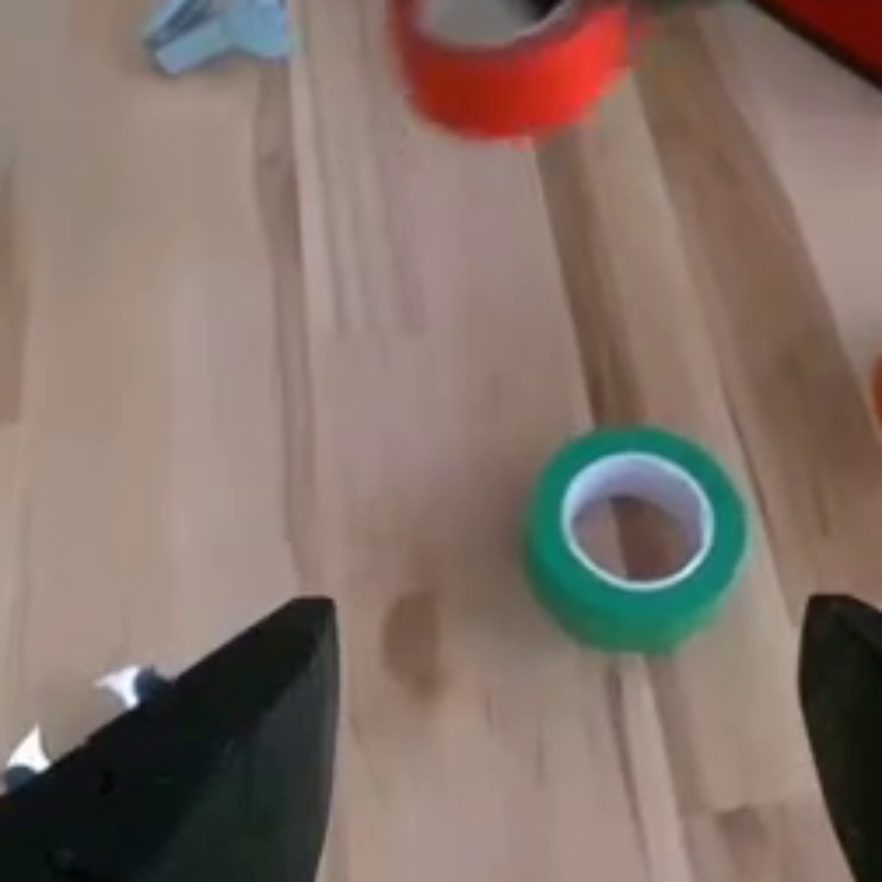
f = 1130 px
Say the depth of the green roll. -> 33.2 cm.
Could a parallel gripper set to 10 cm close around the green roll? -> Yes.
